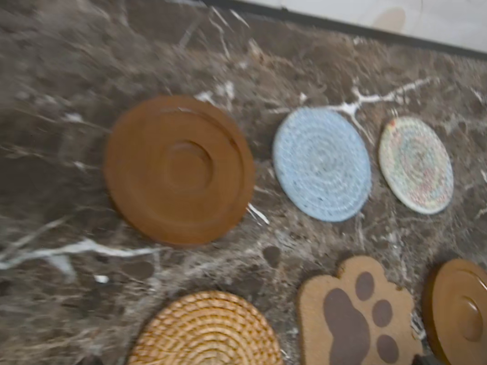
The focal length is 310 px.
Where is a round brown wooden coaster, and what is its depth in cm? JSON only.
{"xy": [178, 159], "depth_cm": 23.2}
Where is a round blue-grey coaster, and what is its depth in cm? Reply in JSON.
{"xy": [318, 151], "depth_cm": 28.8}
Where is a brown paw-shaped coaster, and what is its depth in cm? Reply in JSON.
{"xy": [361, 345], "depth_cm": 24.8}
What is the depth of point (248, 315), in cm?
21.9
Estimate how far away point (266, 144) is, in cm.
27.5
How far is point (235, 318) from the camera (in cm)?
21.5
